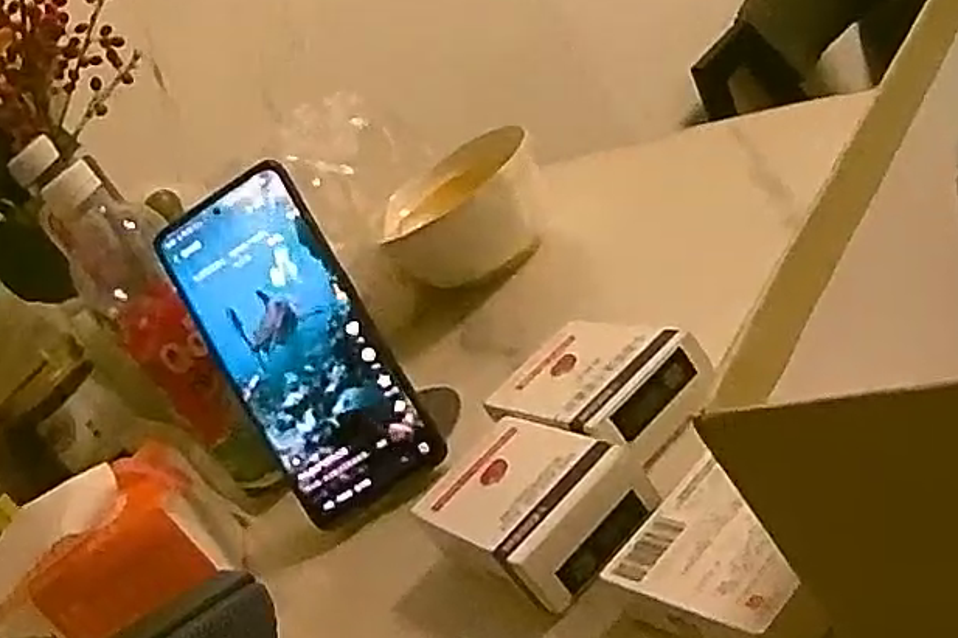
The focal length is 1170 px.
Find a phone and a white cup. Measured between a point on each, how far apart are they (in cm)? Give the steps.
Phone: at (280, 314), depth ≈ 51.3 cm
White cup: at (469, 216), depth ≈ 64.8 cm
Difference in the image plane ≈ 8.7 cm
Depth difference = 64.8 - 51.3 = 13.5 cm
Total distance = √(difference in the image plane² + depth difference²) = √(8.7² + 13.5²) = 16.1 cm
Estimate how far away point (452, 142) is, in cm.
100.7
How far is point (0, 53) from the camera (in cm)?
58.3
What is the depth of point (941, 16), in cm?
34.5
